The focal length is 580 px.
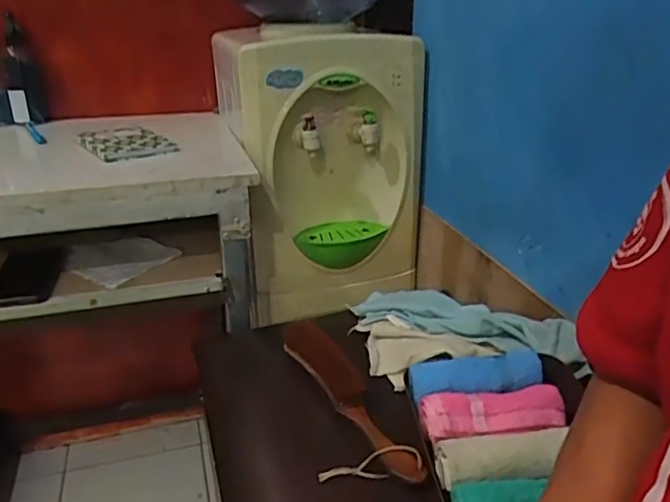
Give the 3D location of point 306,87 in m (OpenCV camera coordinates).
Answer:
(-0.045, -0.264, 0.938)

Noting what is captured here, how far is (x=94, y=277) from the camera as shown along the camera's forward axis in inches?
32.87

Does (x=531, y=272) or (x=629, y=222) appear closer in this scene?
(x=629, y=222)

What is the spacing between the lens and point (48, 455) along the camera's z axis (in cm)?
136.7

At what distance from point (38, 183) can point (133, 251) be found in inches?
8.10

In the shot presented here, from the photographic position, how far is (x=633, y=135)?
2.045ft

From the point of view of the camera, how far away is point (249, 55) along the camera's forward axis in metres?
0.857

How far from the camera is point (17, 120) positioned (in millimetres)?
1030

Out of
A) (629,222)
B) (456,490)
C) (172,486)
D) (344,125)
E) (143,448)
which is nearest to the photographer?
(456,490)

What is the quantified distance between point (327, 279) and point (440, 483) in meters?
0.554

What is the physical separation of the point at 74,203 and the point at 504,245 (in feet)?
1.878

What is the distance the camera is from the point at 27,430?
139.8 cm

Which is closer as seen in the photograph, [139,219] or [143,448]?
[139,219]

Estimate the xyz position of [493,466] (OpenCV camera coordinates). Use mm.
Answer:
(145, 198, 532)

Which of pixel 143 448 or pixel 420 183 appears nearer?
pixel 420 183

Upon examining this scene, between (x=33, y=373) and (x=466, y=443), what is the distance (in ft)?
3.648

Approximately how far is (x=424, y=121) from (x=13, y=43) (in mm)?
742

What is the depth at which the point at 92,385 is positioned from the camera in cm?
141.3

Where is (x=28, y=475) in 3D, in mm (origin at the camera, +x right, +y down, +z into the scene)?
(-698, 512, 1327)

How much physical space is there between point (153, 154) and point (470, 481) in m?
0.630

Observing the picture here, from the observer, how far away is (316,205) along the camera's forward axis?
1.041 m

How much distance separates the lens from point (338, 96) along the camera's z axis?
0.969 m

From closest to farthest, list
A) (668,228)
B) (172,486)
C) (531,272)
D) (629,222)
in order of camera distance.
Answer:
(668,228)
(629,222)
(531,272)
(172,486)
